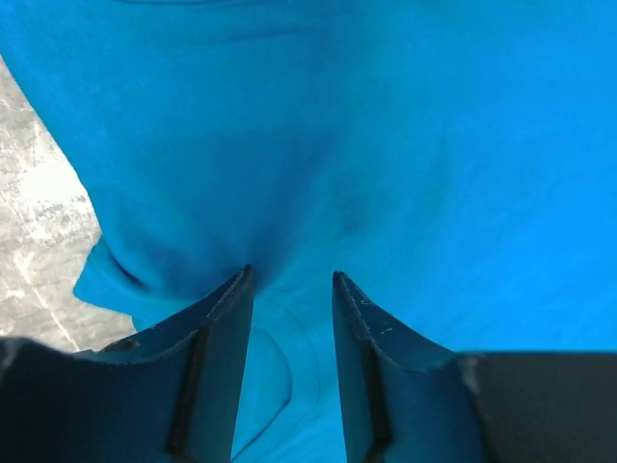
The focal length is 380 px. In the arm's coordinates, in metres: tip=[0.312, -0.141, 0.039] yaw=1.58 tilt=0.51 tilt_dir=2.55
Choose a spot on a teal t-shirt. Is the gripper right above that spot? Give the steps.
Teal t-shirt: pixel (416, 147)
Where the gripper would land: (280, 253)
Offset right in the picture ≈ 0.062 m
Offset up in the picture ≈ 0.043 m
Picture right, in the arm's axes = (cos(yaw), sin(yaw)) = (cos(1.58), sin(1.58)) = (-0.009, 1.000)
Picture up, in the arm's axes = (-sin(yaw), cos(yaw)) = (-1.000, -0.009)
Move = offset right · picture right + offset up · picture up = 0.062 · (-0.009, 1.000) + 0.043 · (-1.000, -0.009) = (-0.044, 0.062) m
Goal = tip + move = (0.312, -0.141) + (-0.044, 0.062) = (0.268, -0.079) m
Distance to move = √((-0.044)² + 0.062²) = 0.076 m
Lined up (within 0.02 m)? 0.076 ≥ 0.02, so no
